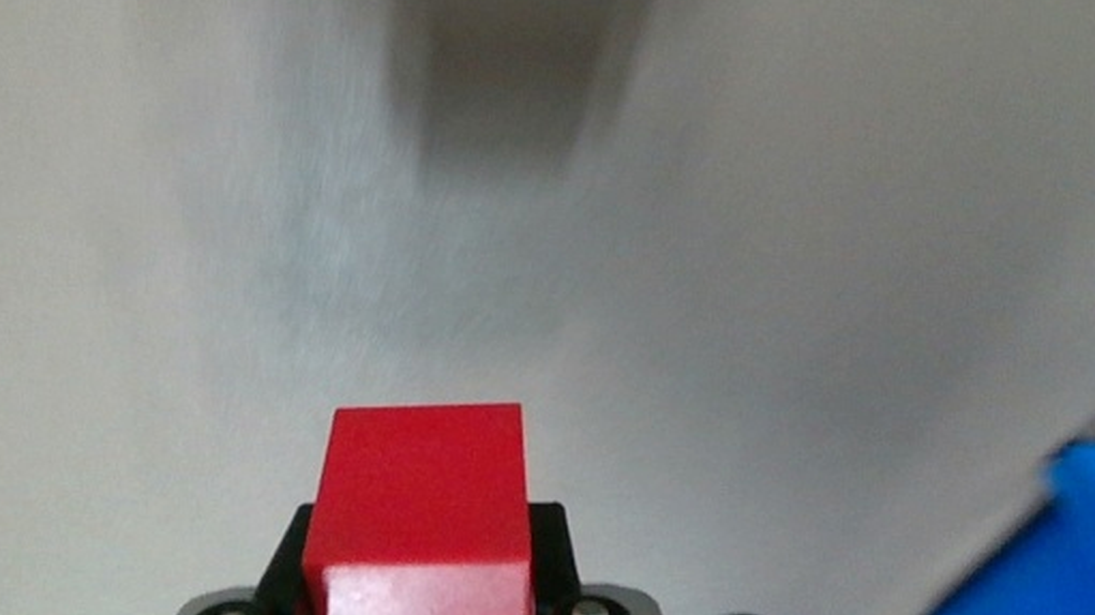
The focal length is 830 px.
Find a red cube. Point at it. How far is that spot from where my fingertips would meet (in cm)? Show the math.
Where the fingertips would meet: at (430, 545), depth: about 16.4 cm
Red cube: at (421, 545), depth: about 13.9 cm
Forward = object depth - fingertip depth = 13.9 - 16.4 = -2.5 cm
Right of the fingertips: about 0.0 cm
Down from the fingertips: about -0.9 cm
Straight-line distance = sqrt(forward^2 + right^2 + down^2) = sqrt((-2.5)^2 + 0.0^2 + (-0.9)^2) = 2.7 cm
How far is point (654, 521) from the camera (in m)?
0.307
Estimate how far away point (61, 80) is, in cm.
18.9
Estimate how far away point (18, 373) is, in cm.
24.9
